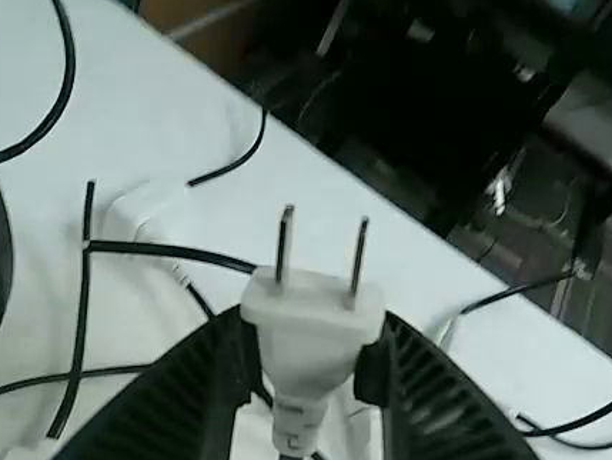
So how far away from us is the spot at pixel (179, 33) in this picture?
Looks like 1230 mm.
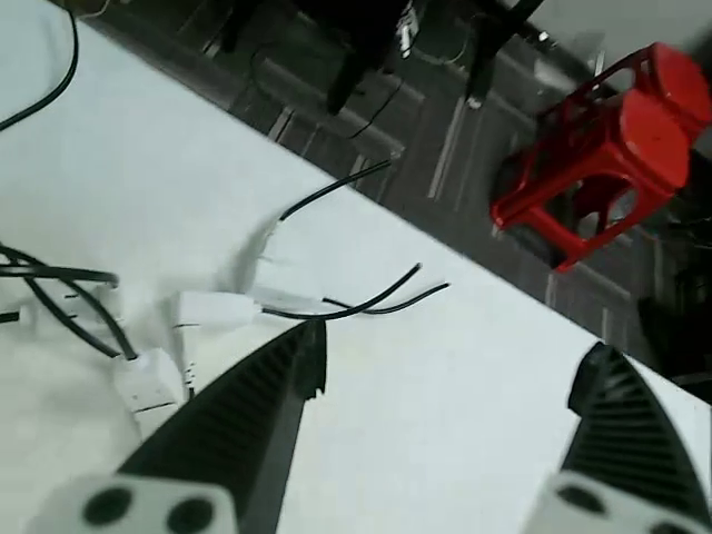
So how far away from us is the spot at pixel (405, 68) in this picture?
Looks like 1552 mm.
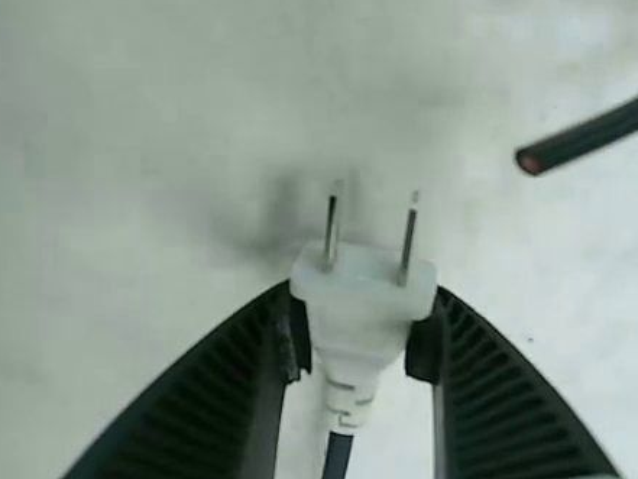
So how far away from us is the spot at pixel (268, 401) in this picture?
Looks like 106 mm.
